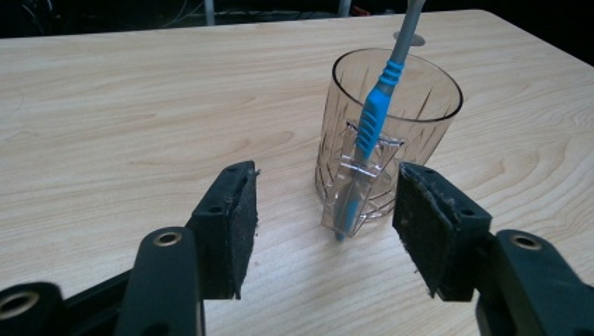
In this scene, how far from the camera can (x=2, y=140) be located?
0.243 meters

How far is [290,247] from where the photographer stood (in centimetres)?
21.0

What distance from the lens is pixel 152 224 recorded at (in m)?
0.209

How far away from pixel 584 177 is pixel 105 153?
43.7cm

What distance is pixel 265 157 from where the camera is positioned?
0.867 feet

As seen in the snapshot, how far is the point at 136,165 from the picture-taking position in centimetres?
24.2

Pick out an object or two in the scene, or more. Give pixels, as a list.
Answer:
- clear cut-glass tumbler (412, 105)

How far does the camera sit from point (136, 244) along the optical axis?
0.199m

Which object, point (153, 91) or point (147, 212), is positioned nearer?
point (147, 212)

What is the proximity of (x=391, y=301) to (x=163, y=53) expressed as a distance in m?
0.350

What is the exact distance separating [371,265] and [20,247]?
226 millimetres

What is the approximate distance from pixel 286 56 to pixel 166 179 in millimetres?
229

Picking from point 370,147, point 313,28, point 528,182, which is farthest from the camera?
point 313,28

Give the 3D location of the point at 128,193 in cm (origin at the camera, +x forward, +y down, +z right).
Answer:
(22.3, 1.9, -12.5)

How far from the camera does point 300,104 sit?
1.054ft

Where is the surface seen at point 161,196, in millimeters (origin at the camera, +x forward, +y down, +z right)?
(226, 21, -101)

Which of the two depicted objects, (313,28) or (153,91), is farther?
(313,28)

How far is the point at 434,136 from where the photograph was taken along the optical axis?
0.168 metres
